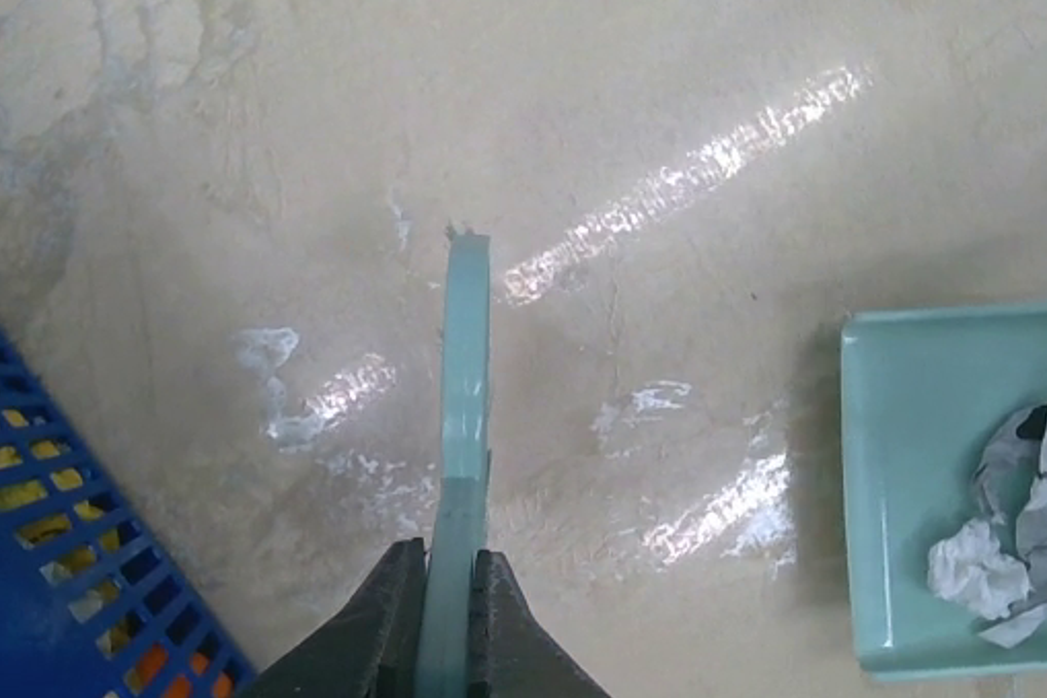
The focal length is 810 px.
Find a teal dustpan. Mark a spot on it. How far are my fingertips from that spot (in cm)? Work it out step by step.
Where the fingertips would meet: at (450, 561), depth ≈ 14.8 cm
Teal dustpan: at (936, 379), depth ≈ 33.8 cm
Forward = object depth − fingertip depth = 33.8 − 14.8 = 19.0 cm
Right of the fingertips ≈ 19.6 cm
Down from the fingertips ≈ -4.5 cm
Total distance = √(forward² + right² + down²) = √(19.0² + 19.6² + (-4.5)²) = 27.7 cm
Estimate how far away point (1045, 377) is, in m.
0.336
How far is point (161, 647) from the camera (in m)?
0.313
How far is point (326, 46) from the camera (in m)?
0.334
